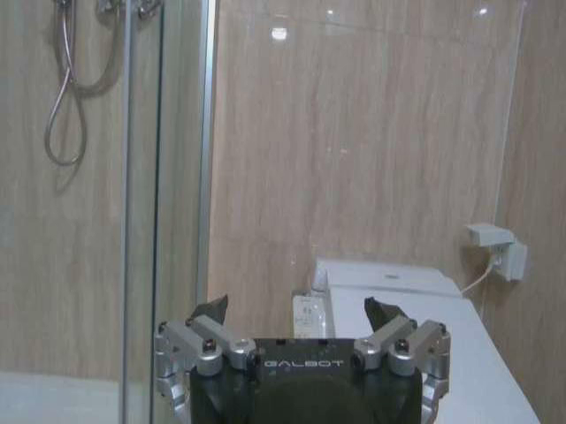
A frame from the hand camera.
The picture puts pixel (482, 280) at a depth of 102.5cm.
Looking through the camera, pixel (403, 119) is about 101.5cm away.
The distance from pixel (279, 152) to pixel (8, 264) is 98.7cm.
The camera sees pixel (279, 152) at a depth of 101.1cm.
The estimated distance from pixel (253, 271) to pixel (357, 208) is 41.5cm.
From where the picture was taken, pixel (253, 271) is about 104.4cm away.
From the viewpoint of this photo, pixel (8, 264) is 99.1cm away.
